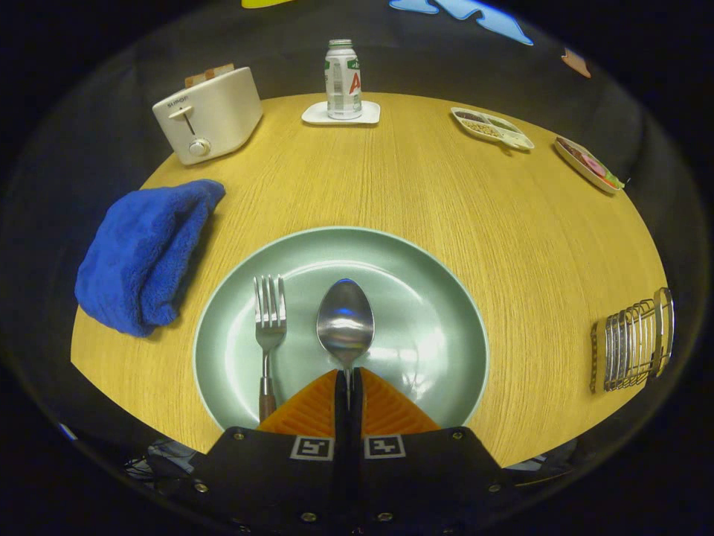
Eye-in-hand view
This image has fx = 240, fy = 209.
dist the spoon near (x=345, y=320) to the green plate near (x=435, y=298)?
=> 72 mm.
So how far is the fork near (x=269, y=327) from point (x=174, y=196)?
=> 161 mm.
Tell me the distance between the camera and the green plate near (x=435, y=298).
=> 174 mm.
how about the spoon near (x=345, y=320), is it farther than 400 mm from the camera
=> Nope.
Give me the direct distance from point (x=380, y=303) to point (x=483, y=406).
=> 132 mm.
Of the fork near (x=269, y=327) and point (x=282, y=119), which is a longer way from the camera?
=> Point (x=282, y=119).
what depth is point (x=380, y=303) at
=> 177 mm.
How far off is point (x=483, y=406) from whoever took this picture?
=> 138 mm.
